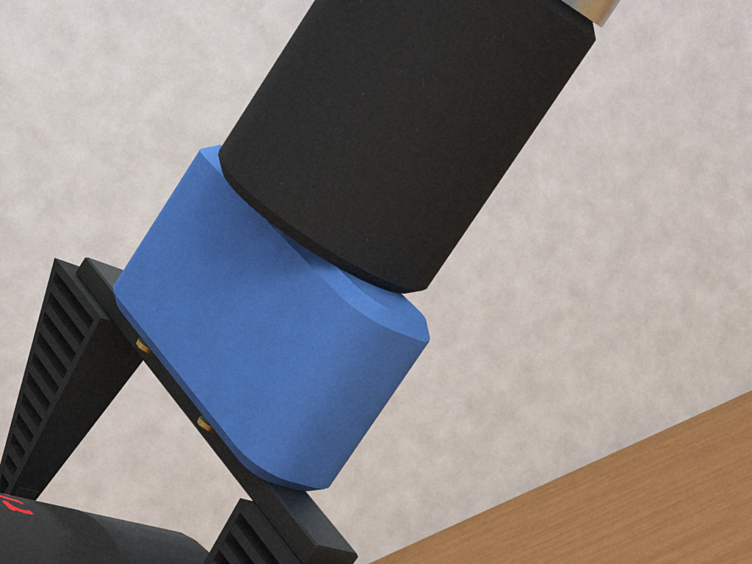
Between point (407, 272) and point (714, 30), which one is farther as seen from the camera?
point (714, 30)

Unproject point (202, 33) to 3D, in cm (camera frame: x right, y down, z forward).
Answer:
(-37.2, -53.2, 349.9)

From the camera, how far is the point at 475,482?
3821 mm

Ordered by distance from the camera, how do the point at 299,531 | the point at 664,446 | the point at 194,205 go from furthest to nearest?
the point at 664,446
the point at 194,205
the point at 299,531

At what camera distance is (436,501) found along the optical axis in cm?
378.1

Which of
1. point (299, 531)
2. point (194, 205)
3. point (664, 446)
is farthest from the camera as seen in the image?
point (664, 446)

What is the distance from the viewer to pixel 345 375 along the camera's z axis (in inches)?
14.37

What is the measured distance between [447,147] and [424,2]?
0.032 m

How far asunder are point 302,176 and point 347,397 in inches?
2.00

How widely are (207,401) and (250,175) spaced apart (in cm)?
5.5

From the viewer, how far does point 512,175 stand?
382.6cm

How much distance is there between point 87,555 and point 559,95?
354.3cm

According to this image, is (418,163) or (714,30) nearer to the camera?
(418,163)

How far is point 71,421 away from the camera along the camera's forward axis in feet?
1.440

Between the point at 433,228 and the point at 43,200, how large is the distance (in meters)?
3.085

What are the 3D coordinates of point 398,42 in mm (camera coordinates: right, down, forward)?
(5, -52, 357)

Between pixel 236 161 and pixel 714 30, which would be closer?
pixel 236 161

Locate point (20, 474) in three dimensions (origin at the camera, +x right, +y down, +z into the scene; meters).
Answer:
(-0.096, 0.052, 0.439)

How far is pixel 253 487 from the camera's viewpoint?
376mm

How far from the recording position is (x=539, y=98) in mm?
371

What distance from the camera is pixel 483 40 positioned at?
1.167 ft

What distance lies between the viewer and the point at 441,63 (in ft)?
1.169

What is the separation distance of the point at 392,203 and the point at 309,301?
29mm
